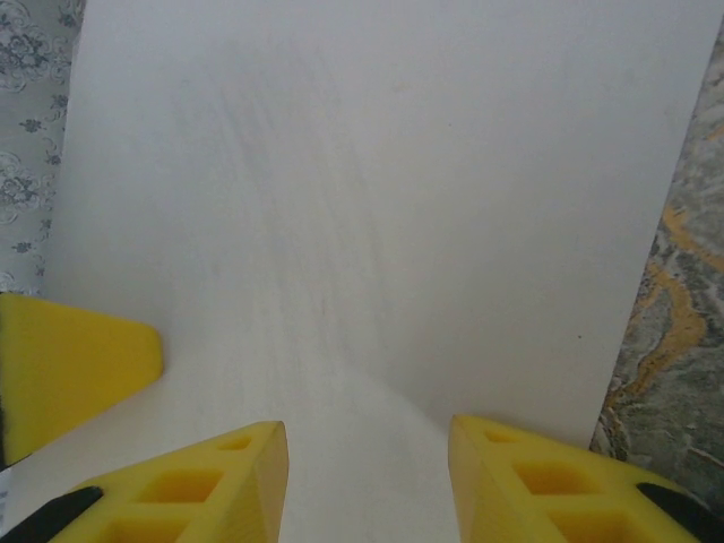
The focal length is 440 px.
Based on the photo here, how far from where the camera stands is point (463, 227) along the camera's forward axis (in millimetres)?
94

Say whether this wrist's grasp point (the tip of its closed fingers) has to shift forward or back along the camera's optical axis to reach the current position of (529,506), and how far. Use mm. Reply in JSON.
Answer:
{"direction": "back", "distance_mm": 36}

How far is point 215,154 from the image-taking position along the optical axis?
0.558ft

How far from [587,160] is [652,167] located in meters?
0.010

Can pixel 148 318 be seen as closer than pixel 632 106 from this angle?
No

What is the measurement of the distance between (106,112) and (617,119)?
28.0 cm

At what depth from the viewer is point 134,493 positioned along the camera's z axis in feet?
0.206

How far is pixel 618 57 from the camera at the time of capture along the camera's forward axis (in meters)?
0.073

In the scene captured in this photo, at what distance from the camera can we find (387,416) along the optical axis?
4.38 inches

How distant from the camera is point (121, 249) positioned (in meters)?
0.250

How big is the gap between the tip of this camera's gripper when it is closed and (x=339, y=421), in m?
0.033

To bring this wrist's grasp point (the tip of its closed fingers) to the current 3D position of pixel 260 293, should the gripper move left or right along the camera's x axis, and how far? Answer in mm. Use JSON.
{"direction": "left", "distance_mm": 36}

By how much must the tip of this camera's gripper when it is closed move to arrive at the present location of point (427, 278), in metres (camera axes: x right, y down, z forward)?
(0.013, -0.034, 0.008)

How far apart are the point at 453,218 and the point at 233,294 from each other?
3.84 inches

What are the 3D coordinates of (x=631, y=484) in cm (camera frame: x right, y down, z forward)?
(3.8, 3.0, 6.2)

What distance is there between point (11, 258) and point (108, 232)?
0.217 metres

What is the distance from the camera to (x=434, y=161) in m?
0.099

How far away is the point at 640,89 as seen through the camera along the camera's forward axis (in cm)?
7.1

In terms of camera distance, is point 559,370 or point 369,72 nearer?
point 559,370

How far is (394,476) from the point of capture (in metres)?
0.110

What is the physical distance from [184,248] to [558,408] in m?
0.162

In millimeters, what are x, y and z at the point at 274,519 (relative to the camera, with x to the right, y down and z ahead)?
(-17, 47, 83)

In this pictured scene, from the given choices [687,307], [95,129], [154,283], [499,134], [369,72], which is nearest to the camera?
[687,307]

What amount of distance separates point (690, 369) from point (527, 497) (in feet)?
0.108

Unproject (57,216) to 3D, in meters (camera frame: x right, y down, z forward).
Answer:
(-0.252, -0.046, 0.359)

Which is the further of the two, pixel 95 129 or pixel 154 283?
pixel 95 129

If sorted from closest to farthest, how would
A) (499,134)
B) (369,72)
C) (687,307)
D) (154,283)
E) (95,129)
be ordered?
(687,307) < (499,134) < (369,72) < (154,283) < (95,129)
